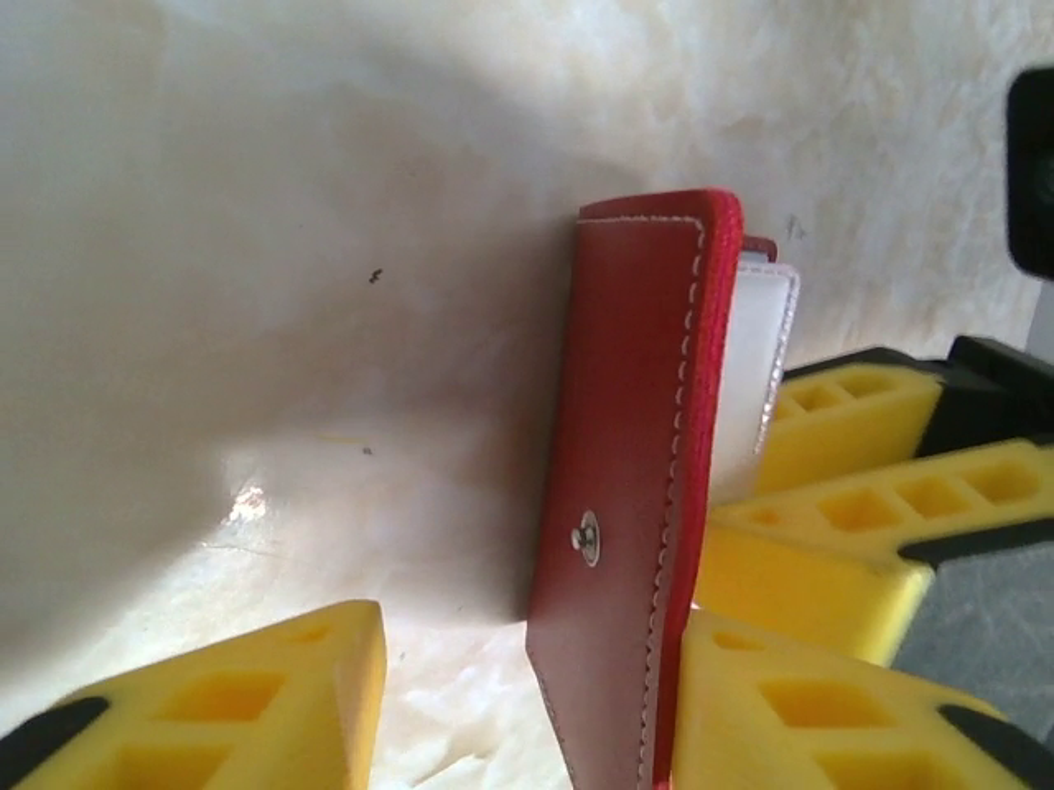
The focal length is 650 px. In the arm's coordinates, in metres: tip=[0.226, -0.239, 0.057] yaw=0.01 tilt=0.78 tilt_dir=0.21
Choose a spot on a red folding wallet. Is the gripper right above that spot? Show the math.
Red folding wallet: at (656, 259)
Going straight down, the gripper lands at: (360, 526)
Gap right in the picture ≈ 0.030 m
Gap up in the picture ≈ 0.052 m
Picture right, in the arm's axes = (cos(yaw), sin(yaw)) = (cos(0.01), sin(0.01)) = (1.000, 0.010)
Picture up, in the arm's axes = (-sin(yaw), cos(yaw)) = (-0.010, 1.000)
Move = gap right × picture right + gap up × picture up = 0.030 × (1.000, 0.010) + 0.052 × (-0.010, 1.000) = (0.029, 0.052) m
New position = tip + move = (0.226, -0.239) + (0.029, 0.052) = (0.255, -0.187) m
Length of the move = √(0.029² + 0.052²) = 0.060 m
Lined up (within 0.02 m)? 0.060 ≥ 0.02, so no
